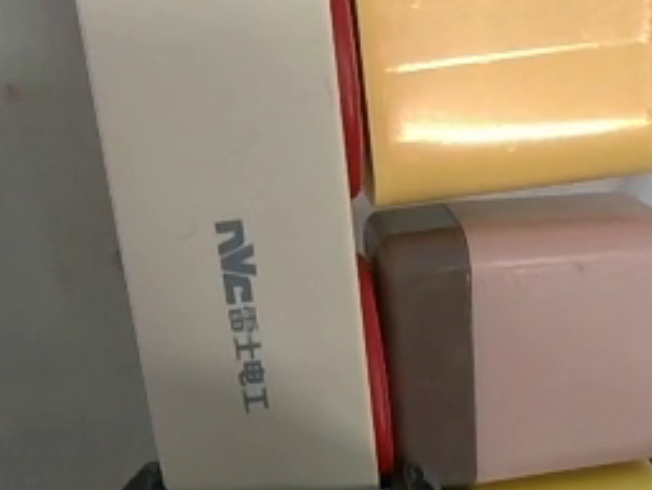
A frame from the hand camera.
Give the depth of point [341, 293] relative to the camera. 12.2 centimetres.
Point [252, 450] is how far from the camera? 12.6 centimetres.
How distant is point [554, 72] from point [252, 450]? 6.4 centimetres.
